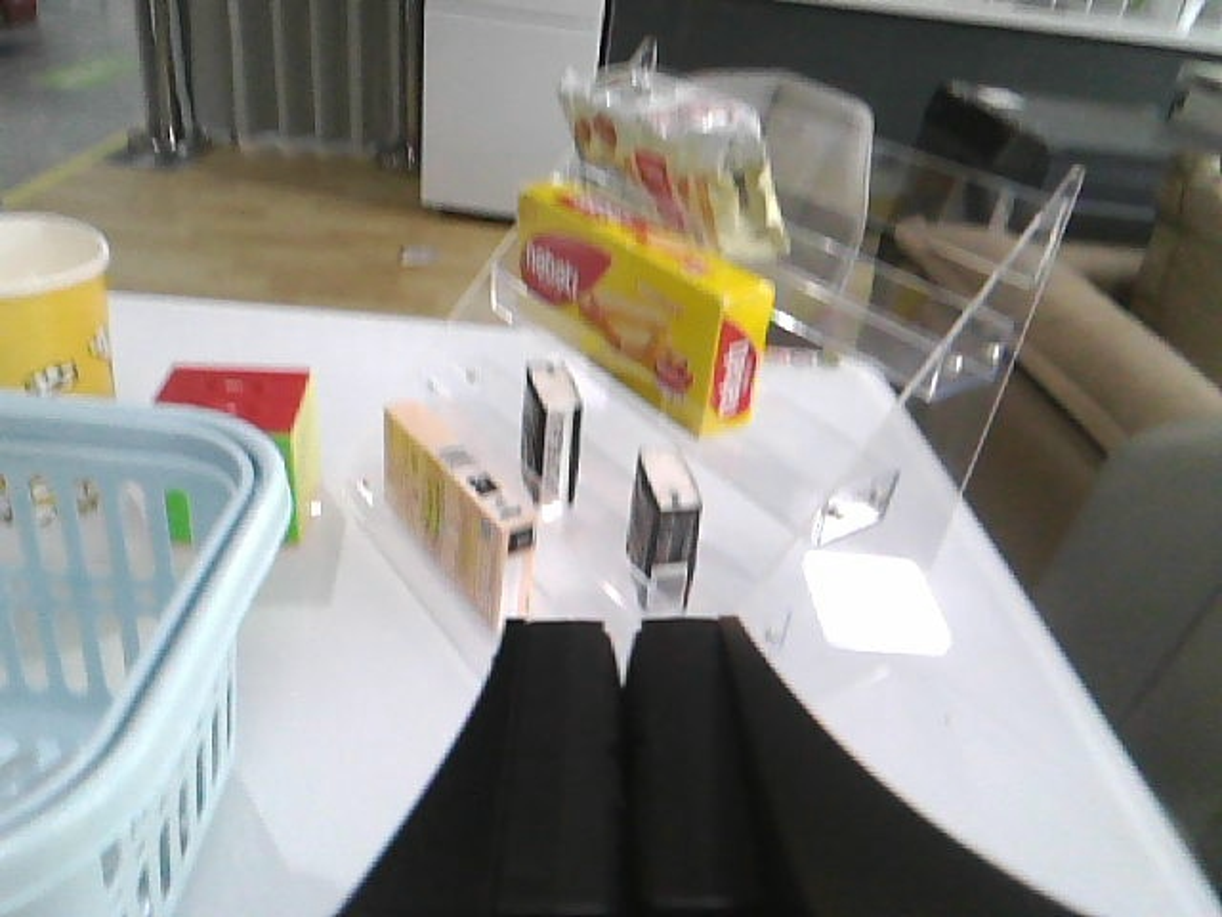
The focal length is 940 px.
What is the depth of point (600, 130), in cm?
55.5
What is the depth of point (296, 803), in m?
0.462
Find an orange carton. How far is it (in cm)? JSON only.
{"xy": [659, 310], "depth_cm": 50.3}
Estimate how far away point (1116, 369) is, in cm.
119.0
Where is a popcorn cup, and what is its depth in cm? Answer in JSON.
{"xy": [52, 256], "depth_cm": 58.8}
